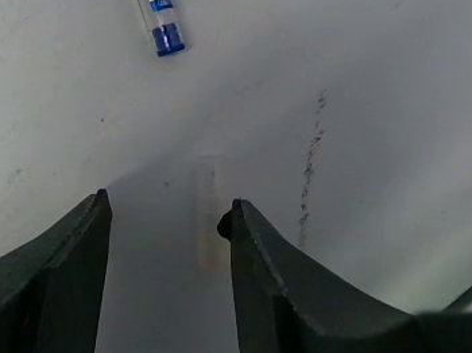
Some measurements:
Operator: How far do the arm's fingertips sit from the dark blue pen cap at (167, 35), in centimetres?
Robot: 4.8 centimetres.
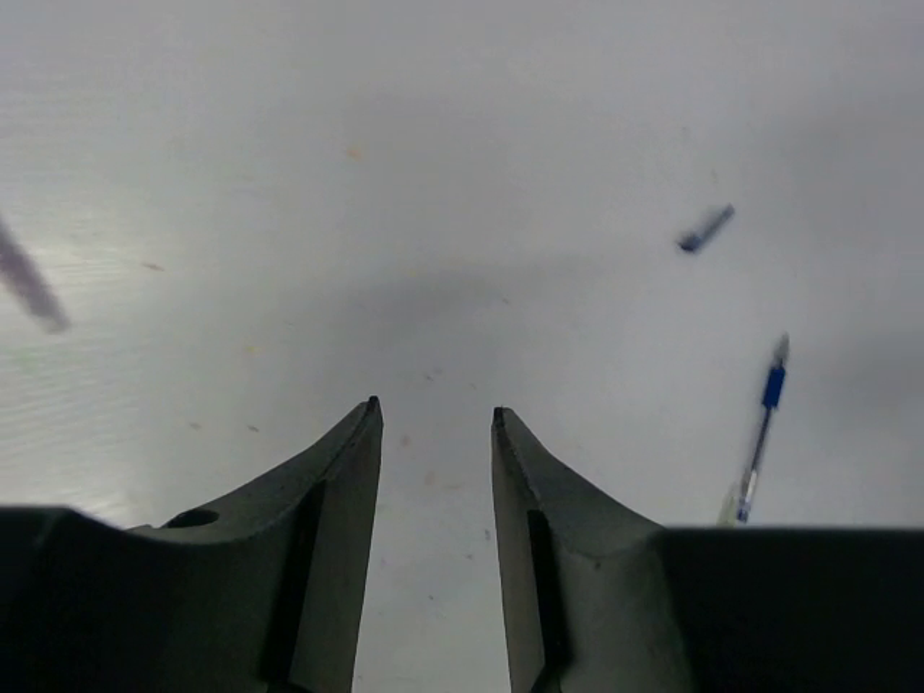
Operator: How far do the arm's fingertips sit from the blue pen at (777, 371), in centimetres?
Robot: 34.4 centimetres.
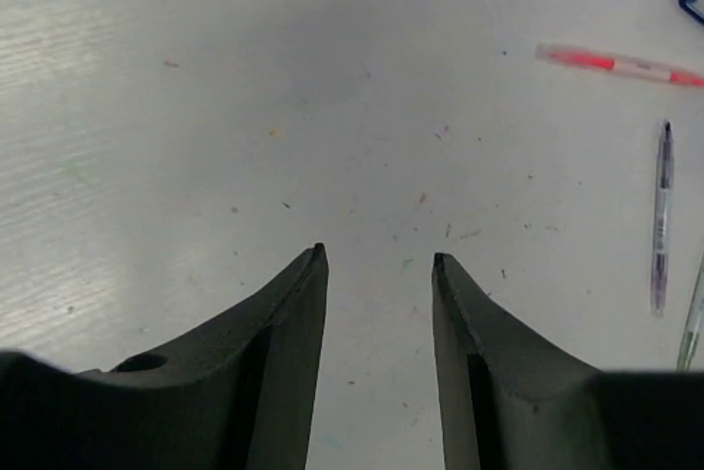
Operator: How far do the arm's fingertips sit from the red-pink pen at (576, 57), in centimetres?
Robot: 24.3 centimetres.
